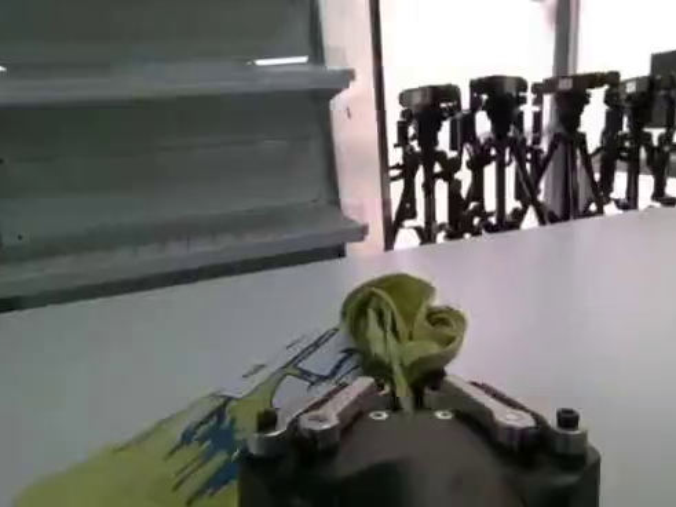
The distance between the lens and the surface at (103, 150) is 49 in.
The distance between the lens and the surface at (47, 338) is 19 in.
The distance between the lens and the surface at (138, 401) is 14 in.
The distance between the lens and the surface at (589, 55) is 72 in.
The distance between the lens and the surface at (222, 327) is 18 in.
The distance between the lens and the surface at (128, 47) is 49 in.
